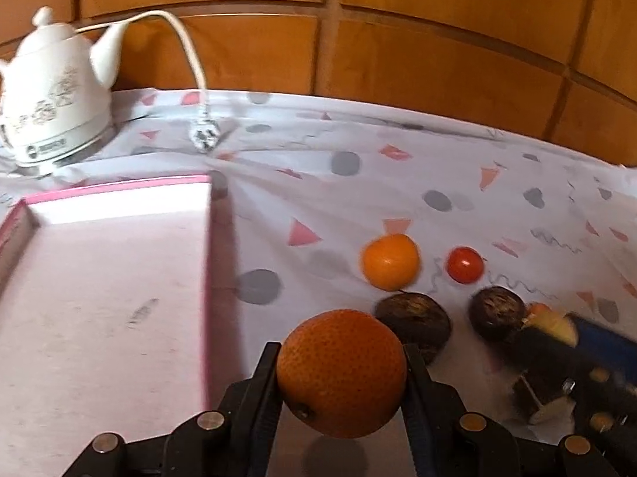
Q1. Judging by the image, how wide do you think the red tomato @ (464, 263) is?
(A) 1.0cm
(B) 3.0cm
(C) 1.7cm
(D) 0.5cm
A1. (B)

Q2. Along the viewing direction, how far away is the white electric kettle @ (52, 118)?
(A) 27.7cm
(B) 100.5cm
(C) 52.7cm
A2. (A)

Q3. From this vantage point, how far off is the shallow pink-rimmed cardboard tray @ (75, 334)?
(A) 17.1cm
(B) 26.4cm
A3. (A)

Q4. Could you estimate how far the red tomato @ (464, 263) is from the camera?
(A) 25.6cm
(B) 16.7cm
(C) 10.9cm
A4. (A)

